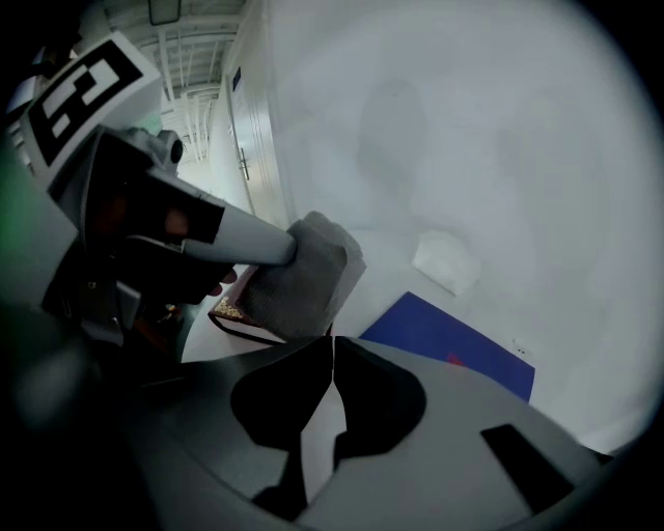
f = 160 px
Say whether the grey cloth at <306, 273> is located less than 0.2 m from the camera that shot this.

Yes.

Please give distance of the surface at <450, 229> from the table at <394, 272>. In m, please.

0.210

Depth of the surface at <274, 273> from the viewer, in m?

0.112

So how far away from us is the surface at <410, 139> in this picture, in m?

0.301

